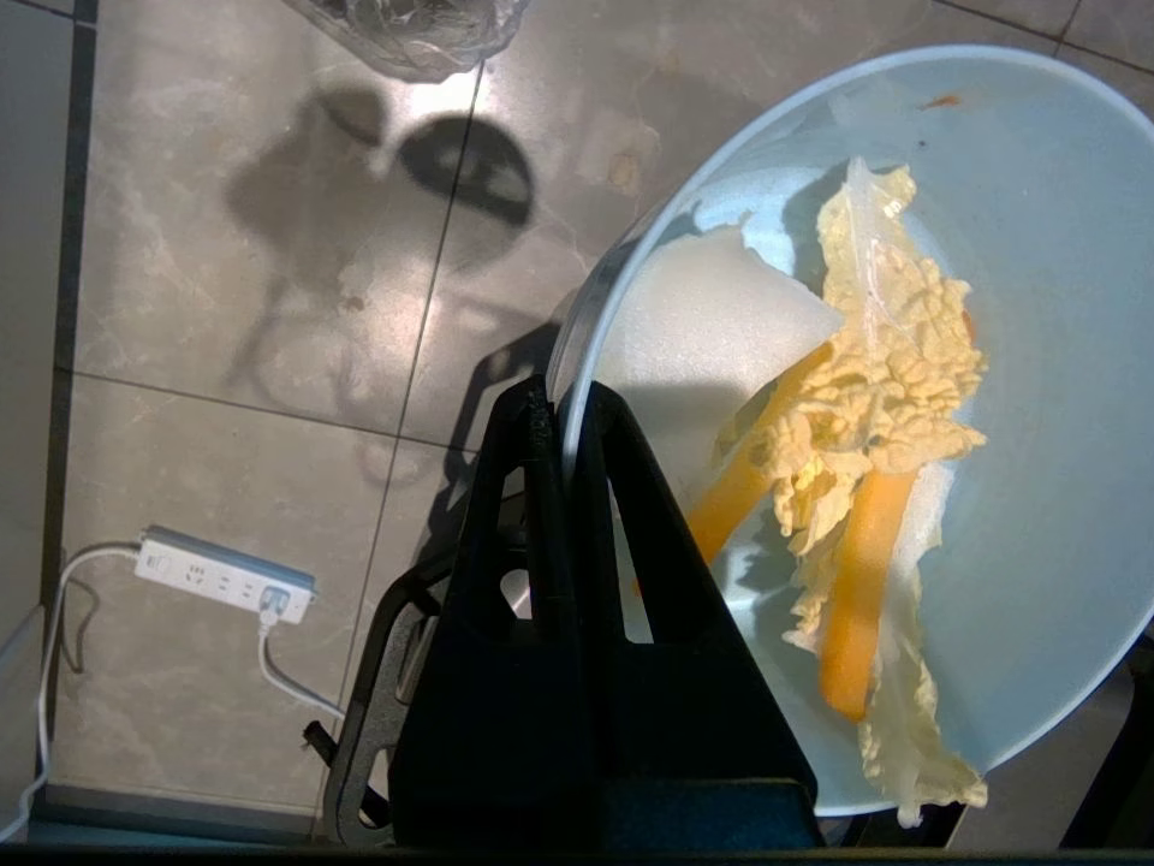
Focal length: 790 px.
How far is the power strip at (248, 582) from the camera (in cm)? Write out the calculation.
Real size ≈ 21.5 cm
Edge pixels: (141, 549), (309, 601)
Size in the image = √((309 - 141)² + (601 - 549)²) = 176 px
Distance from the camera = focal length × real size / size in the image = 790 × 21.5 / 176 = 96.5 cm
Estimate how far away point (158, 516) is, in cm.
97.3
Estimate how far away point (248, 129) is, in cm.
81.7
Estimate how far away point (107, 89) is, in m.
0.79
